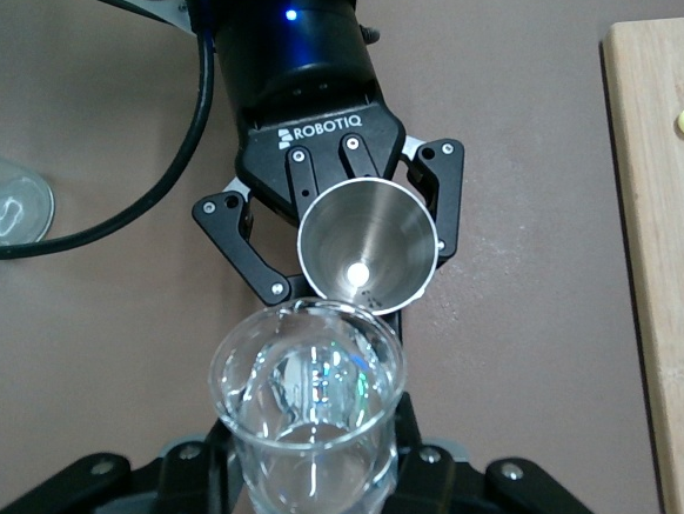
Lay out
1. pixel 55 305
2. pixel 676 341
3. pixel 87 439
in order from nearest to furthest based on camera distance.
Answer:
pixel 676 341 → pixel 87 439 → pixel 55 305

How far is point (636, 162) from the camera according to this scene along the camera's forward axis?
282 millimetres

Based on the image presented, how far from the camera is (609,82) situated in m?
0.31

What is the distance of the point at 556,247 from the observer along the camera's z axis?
295 millimetres

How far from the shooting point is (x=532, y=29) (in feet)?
1.07

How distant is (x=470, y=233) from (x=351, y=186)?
0.16 metres

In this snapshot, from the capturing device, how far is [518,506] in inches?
3.80

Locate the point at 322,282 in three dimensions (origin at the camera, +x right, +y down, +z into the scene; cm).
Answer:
(-0.7, 1.0, 17.8)

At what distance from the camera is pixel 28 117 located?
1.189ft

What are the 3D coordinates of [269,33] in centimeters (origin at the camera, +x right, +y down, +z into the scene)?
(-3.1, -9.6, 19.4)

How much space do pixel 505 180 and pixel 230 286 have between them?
0.20 metres

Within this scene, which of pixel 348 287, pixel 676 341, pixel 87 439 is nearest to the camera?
pixel 348 287

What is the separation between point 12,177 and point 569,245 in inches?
15.77

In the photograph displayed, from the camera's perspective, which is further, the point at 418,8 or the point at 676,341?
the point at 418,8

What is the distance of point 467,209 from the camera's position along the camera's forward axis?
1.008 feet

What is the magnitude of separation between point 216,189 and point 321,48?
166 mm

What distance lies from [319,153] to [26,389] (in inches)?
10.85

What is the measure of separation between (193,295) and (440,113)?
0.22 m

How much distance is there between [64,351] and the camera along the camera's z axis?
0.32m

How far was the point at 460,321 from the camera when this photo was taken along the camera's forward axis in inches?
11.57

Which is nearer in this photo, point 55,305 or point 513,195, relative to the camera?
point 513,195

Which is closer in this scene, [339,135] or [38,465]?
[339,135]

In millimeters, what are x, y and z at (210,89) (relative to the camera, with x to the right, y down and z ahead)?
(-57, -73, 199)
